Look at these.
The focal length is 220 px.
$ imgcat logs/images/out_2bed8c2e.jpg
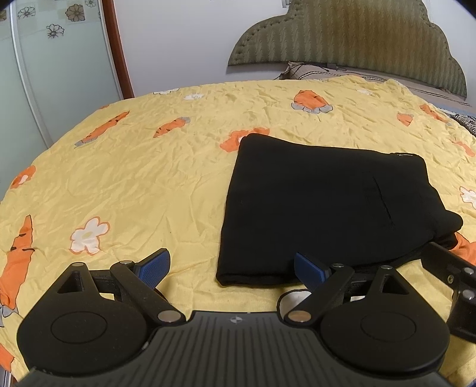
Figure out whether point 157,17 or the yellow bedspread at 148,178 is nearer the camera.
The yellow bedspread at 148,178

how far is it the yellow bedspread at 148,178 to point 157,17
~140.4 cm

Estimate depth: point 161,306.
~6.6 cm

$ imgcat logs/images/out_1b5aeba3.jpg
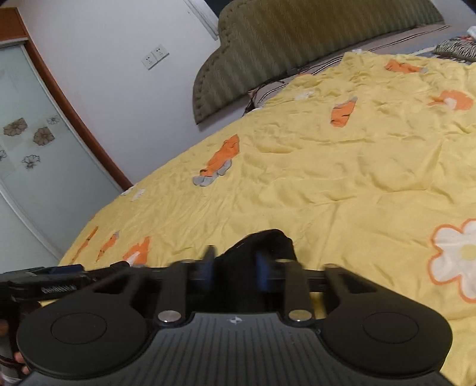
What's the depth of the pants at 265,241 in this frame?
~15.3 cm

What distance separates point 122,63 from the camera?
~112.8 cm

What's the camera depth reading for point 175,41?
~107.1 cm

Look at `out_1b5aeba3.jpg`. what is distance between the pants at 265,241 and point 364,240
~7.7 cm

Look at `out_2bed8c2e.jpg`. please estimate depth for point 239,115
~46.1 cm

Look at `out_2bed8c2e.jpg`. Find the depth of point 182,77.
~131.4 cm

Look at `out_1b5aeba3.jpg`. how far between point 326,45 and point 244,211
~129.1 cm

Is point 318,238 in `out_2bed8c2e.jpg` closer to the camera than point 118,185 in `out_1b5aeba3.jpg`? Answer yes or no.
Yes

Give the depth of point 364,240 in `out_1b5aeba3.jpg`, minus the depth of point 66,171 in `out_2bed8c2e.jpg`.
-22.9 cm

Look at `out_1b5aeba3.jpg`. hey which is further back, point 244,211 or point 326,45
Point 326,45

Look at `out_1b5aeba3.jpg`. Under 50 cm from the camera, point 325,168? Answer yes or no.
Yes

